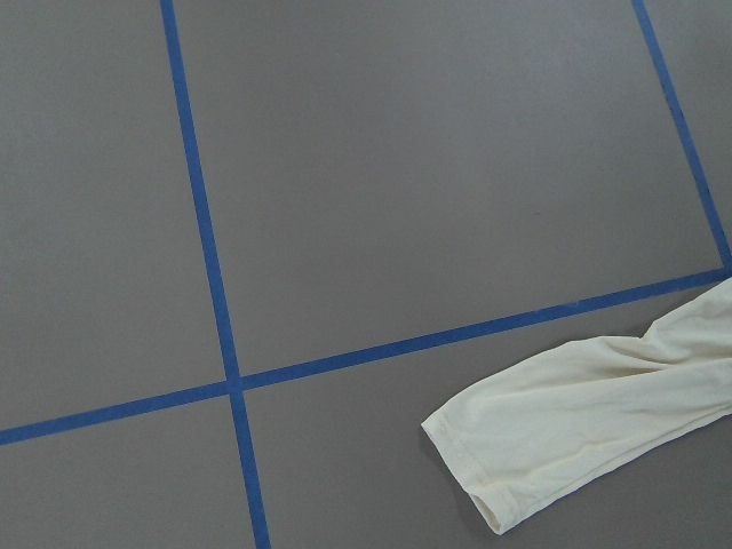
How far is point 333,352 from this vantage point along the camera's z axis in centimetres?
39.4

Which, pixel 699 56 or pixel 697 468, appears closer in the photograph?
pixel 697 468

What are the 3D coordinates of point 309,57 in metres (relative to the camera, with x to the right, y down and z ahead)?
(-0.047, -0.181, 0.438)

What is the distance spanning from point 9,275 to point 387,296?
0.918ft

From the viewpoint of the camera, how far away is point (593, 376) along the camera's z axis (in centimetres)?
39.8

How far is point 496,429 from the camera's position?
385mm

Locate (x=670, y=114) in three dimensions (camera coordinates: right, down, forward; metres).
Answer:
(0.257, -0.137, 0.448)

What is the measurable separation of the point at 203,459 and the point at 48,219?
0.214 m

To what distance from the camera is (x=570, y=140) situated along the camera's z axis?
438mm

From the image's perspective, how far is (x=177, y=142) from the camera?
1.372ft

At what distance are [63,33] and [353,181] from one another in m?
0.266

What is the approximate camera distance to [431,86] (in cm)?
44.0

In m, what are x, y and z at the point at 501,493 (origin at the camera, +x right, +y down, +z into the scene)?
(0.093, 0.149, 0.367)

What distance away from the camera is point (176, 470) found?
37.3 centimetres

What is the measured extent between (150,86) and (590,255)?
0.376 metres

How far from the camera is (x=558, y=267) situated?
0.417 metres

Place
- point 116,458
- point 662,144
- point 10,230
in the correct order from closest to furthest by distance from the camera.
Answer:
point 116,458 < point 10,230 < point 662,144

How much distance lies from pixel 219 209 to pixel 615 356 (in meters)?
0.320

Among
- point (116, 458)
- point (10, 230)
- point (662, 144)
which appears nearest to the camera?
point (116, 458)

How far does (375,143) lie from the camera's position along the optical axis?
1.402ft

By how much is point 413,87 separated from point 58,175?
287 mm

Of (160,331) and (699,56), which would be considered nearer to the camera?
(160,331)

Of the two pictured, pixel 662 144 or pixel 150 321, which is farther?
pixel 662 144
